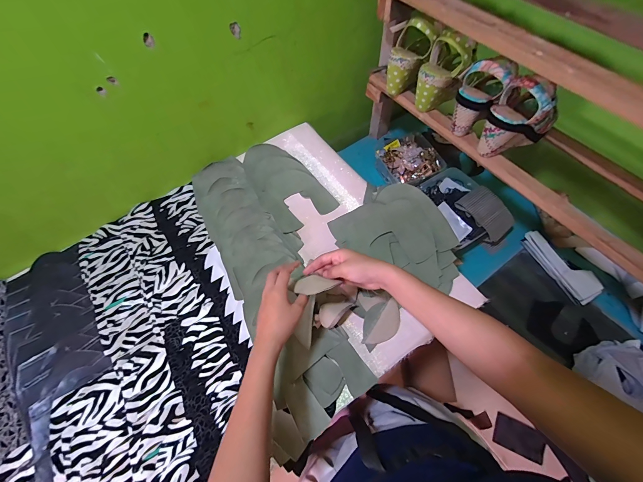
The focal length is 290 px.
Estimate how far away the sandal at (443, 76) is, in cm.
59.4
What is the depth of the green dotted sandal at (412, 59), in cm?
62.7
